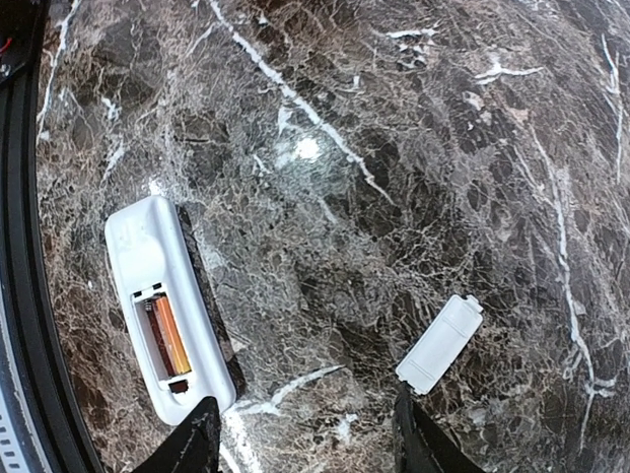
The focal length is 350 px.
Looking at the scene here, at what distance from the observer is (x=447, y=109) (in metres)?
0.209

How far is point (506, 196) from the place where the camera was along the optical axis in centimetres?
19.5

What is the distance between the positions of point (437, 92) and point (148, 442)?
0.296 m

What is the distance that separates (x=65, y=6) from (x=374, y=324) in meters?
0.450

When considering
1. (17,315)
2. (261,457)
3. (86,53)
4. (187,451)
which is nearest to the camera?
(187,451)

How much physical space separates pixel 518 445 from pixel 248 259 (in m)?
0.205

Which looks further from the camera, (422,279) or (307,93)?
(307,93)

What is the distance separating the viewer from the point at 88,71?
235 millimetres

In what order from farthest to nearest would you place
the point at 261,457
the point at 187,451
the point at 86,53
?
1. the point at 86,53
2. the point at 261,457
3. the point at 187,451

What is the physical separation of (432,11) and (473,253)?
0.192m

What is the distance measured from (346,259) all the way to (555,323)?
0.141m

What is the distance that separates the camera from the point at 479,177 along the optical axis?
199 millimetres

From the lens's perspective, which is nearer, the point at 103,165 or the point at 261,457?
the point at 261,457

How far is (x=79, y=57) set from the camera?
24.0 centimetres

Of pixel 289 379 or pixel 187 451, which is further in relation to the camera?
pixel 289 379

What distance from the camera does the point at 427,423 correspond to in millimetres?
74

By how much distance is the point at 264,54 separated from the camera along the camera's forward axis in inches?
8.84

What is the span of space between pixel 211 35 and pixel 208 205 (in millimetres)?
142

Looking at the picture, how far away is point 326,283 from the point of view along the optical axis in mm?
191

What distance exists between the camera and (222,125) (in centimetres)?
21.4

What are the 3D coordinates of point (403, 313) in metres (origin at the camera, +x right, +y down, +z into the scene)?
(0.049, 0.042, 0.186)

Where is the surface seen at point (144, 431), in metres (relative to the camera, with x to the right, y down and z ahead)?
(-0.107, 0.123, 0.177)

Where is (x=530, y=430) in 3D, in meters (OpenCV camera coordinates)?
(0.136, 0.121, 0.166)
